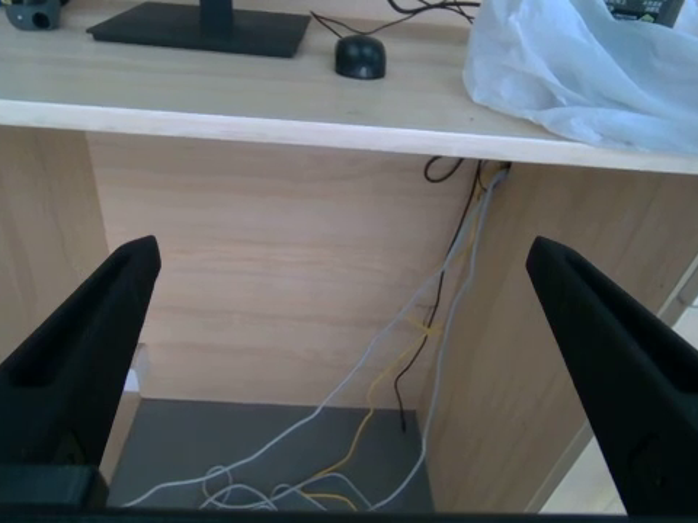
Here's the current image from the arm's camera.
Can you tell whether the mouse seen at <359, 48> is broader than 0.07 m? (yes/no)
No
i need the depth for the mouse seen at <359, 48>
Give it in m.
0.457
